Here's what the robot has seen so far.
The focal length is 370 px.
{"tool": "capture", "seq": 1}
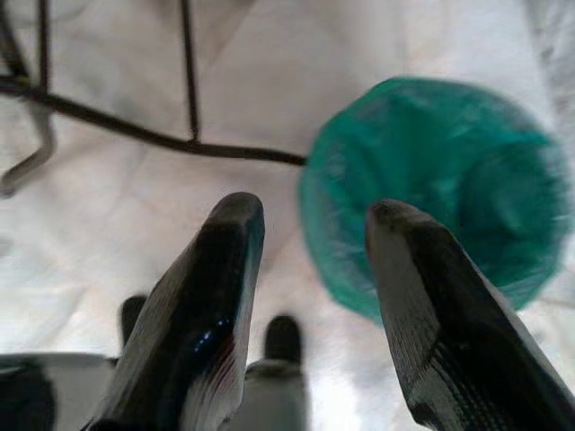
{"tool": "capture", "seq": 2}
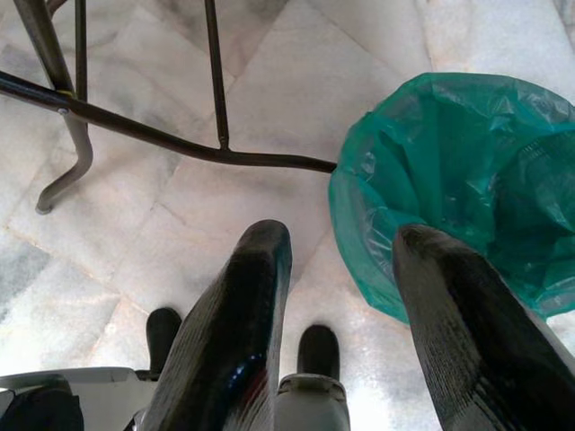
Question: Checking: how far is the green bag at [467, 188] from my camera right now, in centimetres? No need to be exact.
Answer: about 53 cm

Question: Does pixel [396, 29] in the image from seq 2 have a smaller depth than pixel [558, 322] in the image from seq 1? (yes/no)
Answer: no

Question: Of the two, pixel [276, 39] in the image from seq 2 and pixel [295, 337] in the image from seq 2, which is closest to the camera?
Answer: pixel [295, 337] in the image from seq 2

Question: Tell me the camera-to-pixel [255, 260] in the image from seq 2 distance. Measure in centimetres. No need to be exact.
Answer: about 7 cm

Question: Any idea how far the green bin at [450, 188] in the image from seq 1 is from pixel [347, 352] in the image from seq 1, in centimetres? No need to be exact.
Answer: about 33 cm

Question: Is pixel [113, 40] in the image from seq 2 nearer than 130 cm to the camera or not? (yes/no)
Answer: yes

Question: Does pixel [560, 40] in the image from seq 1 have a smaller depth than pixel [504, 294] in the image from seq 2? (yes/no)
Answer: no

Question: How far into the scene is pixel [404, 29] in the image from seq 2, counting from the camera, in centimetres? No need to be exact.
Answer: about 74 cm

